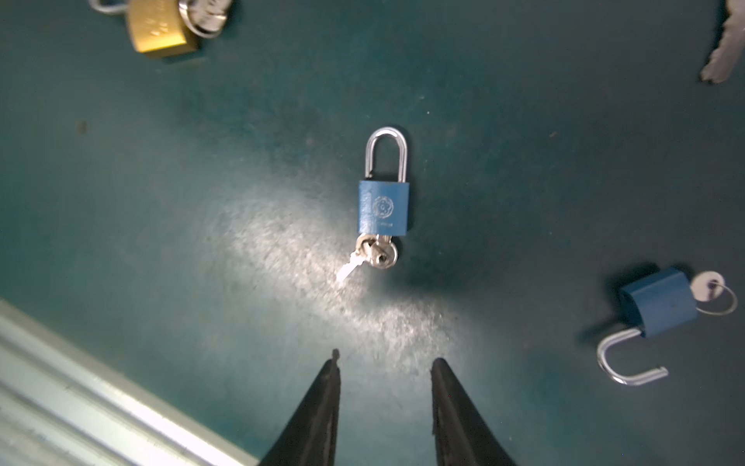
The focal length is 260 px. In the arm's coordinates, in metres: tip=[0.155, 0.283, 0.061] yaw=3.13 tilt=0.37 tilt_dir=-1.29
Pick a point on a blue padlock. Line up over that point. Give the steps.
Blue padlock: pixel (658, 301)
Spot straight below the gripper: (393, 312)
Offset right in the image ~ 0.126 m
Offset up in the image ~ 0.012 m
Image right, in the arm's axes = (cos(yaw), sin(yaw)) = (cos(3.13), sin(3.13)) = (-1.000, 0.012)
Image up, in the arm's axes = (-sin(yaw), cos(yaw)) = (-0.012, -1.000)
Move = offset right * image right + offset up * image up = 0.126 * (-1.000, 0.012) + 0.012 * (-0.012, -1.000) = (-0.126, -0.010) m
Target = tip + move = (0.155, 0.283) + (-0.126, -0.010) = (0.029, 0.273) m
Distance to move = sqrt((-0.126)**2 + (-0.010)**2) = 0.126 m
Lined up to begin with (within 0.02 m)? 0.126 >= 0.02, so no
